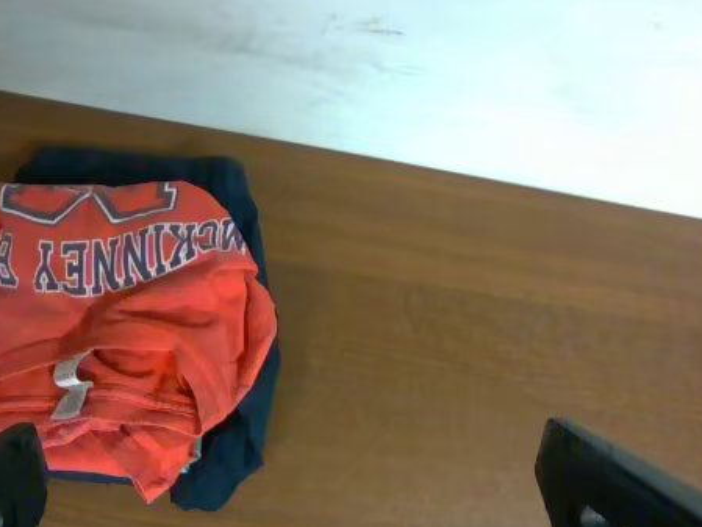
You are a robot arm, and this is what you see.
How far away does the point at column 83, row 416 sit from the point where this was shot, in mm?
Depth: 322 millimetres.
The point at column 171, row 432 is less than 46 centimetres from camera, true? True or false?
true
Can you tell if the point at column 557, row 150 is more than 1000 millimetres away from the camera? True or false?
false
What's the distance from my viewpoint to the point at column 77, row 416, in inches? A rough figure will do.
It's 13 inches away.
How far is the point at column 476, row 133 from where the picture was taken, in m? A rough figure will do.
Around 0.56 metres.
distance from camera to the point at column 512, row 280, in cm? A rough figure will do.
Roughly 57 centimetres from the viewpoint.
